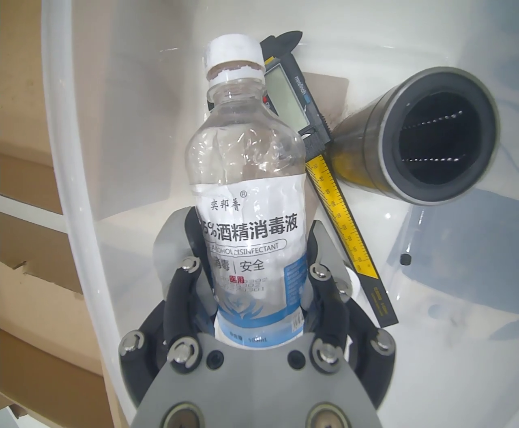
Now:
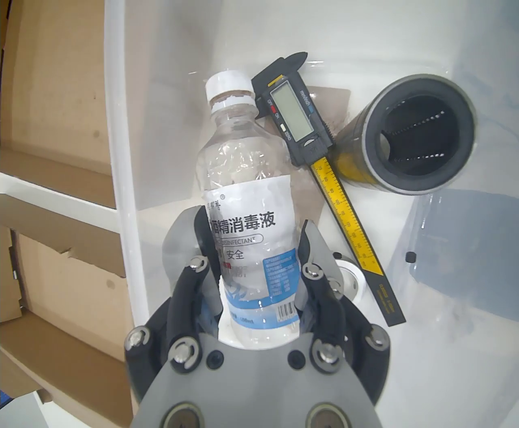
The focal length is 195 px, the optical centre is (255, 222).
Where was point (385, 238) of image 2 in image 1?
[379, 241]
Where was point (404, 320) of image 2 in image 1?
[396, 321]
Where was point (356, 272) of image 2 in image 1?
[351, 275]
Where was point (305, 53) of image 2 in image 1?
[300, 33]
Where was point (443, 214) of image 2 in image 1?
[438, 216]
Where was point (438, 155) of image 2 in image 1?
[451, 159]
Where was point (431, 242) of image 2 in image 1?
[425, 245]
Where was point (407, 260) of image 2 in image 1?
[402, 262]
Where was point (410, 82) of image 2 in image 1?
[435, 74]
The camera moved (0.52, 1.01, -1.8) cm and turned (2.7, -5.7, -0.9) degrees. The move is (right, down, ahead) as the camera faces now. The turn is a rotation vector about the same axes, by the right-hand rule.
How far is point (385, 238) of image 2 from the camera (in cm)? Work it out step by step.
Same point in image 1: (379, 241)
Lens distortion: small
With the camera's turn undone = (379, 241) rotated by (-2.7, 5.7, 0.9) degrees = (409, 254)
Disparity in x = 409 - 385 = 24 px
Pixels from centre = 409 - 255 = 154 px
Depth = (focal length * move right - pixels from centre * move ahead) / disparity = (195 * 0.52 - 154 * (-1.8)) / 24 = (101.4 - (-277.2)) / 24 = 378.6 / 24 = 15.8 cm
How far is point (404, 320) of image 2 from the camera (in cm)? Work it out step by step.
Same point in image 1: (396, 321)
Lens distortion: too large to triangulate
Estimated depth ≈ 16.0 cm
